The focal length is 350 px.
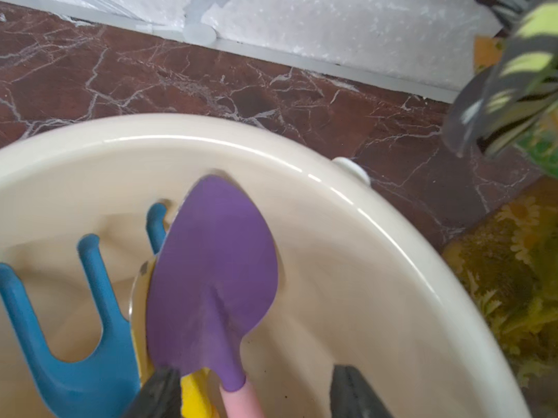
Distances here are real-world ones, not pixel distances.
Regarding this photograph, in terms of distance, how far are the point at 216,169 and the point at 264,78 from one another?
26.9cm

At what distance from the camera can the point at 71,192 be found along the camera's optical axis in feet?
0.418

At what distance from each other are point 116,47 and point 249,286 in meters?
0.318

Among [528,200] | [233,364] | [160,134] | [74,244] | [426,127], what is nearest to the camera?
[160,134]

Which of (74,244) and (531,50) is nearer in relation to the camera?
(531,50)

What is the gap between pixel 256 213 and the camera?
154 millimetres

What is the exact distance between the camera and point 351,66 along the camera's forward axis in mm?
429

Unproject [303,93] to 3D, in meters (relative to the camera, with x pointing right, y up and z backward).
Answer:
(0.025, 0.119, -0.377)

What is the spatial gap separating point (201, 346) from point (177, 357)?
13 millimetres

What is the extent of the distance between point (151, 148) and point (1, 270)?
0.073 m

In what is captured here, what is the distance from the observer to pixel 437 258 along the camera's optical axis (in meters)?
0.123

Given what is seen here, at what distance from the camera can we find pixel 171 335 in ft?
0.503

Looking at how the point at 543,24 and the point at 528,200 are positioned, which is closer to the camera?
the point at 543,24

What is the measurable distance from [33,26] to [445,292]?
0.452m

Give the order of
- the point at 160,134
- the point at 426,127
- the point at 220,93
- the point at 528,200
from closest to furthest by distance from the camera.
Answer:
1. the point at 160,134
2. the point at 528,200
3. the point at 220,93
4. the point at 426,127

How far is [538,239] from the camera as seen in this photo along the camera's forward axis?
21.2cm

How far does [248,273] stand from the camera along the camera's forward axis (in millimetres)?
169

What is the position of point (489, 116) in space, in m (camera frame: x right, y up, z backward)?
(0.053, 0.022, -0.091)

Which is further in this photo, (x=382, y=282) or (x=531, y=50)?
(x=382, y=282)

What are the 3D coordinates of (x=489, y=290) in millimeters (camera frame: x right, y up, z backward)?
(136, -48, -244)

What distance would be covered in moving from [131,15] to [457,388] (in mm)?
460

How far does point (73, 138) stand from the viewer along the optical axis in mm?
118

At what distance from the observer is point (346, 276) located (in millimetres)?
152
